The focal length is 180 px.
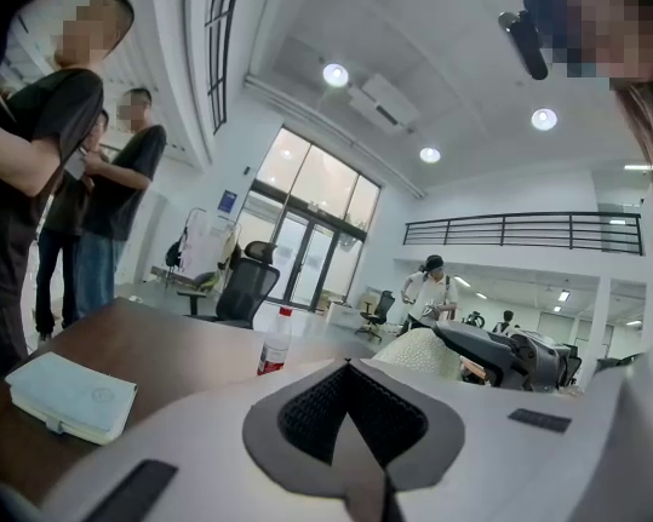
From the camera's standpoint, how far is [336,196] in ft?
16.436

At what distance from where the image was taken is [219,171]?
3.460 metres

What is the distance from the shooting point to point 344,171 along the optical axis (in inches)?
201.37

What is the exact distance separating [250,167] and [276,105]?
75.32 inches

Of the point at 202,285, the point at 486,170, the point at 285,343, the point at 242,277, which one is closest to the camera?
the point at 285,343

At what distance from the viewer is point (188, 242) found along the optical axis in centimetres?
298.9

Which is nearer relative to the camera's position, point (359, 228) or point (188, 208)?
point (188, 208)

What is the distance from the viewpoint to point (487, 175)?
12.104 feet

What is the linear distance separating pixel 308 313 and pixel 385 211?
148.89 inches

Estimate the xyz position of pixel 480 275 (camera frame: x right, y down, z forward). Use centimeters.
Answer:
(389.7, 33.9, 374.3)

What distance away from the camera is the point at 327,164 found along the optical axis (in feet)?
16.037

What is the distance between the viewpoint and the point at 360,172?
5302 millimetres

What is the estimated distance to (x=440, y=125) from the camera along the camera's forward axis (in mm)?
3485

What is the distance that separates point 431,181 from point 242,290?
6.406 m

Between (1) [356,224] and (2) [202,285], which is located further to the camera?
(1) [356,224]

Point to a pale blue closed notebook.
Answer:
(70,391)

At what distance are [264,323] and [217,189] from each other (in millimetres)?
2864

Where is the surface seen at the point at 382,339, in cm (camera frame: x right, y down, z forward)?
(131.4, 189.3, 403.2)
